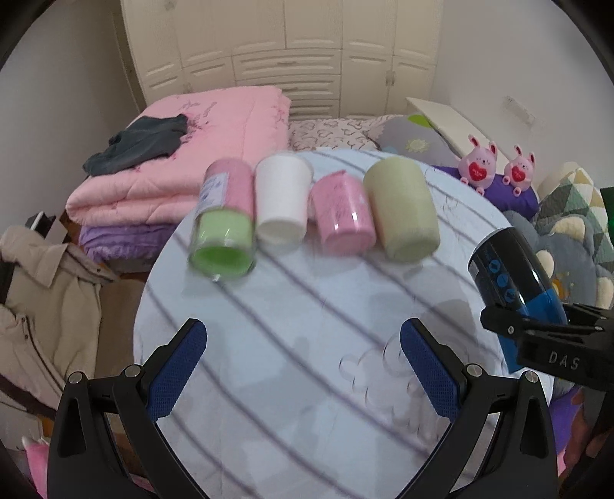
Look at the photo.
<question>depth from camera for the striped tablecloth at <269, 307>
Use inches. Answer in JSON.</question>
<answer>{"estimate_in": 8.8}</answer>
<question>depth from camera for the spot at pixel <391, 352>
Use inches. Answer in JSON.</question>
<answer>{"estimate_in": 7.6}</answer>
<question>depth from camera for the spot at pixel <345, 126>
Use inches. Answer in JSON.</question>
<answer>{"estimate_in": 50.0}</answer>
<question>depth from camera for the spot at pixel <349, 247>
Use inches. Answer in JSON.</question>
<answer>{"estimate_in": 9.3}</answer>
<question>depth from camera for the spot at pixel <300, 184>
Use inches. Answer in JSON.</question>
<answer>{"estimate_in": 9.6}</answer>
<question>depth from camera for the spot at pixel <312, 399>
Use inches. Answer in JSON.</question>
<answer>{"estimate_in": 6.8}</answer>
